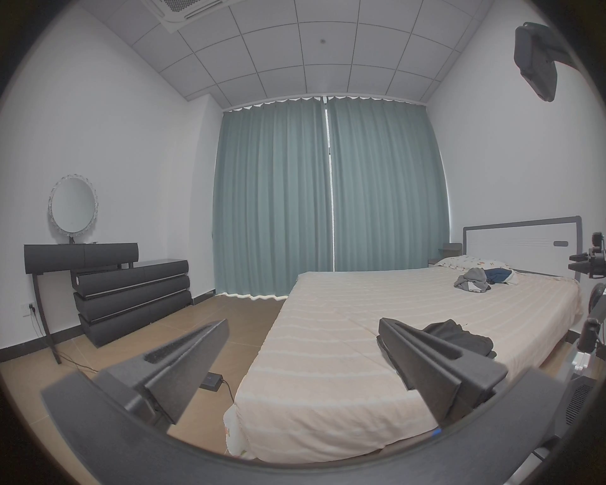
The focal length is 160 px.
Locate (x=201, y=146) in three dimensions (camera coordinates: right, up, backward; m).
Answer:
(-1.315, 1.257, -1.753)

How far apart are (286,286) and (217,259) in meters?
1.028

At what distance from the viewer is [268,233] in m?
2.051

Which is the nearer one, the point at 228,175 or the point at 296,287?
the point at 296,287

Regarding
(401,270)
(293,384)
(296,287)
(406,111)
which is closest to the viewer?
(293,384)

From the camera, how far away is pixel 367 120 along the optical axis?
188.0cm

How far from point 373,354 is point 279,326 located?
0.341m

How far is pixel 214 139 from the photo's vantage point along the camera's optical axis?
6.556 feet

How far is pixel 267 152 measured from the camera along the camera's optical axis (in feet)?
6.685

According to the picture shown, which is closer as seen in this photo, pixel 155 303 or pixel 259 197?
pixel 155 303

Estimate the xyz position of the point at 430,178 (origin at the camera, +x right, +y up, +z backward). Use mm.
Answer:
(1786, 888, -1807)

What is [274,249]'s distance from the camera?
2.046 m

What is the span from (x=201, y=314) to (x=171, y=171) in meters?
1.802

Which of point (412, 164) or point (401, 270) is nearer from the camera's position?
point (401, 270)

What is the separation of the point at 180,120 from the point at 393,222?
10.616 ft

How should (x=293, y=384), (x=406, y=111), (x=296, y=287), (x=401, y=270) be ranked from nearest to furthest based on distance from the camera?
(x=293, y=384)
(x=296, y=287)
(x=401, y=270)
(x=406, y=111)

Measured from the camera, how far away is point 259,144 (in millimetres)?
2049

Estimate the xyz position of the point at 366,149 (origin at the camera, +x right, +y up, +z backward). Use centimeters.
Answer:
(85.3, 122.8, -189.3)

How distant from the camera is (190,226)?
66.81 inches

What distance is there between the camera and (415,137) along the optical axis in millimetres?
1802

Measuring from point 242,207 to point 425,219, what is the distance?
2.435 metres

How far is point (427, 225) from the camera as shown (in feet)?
6.022

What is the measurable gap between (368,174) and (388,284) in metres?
1.435
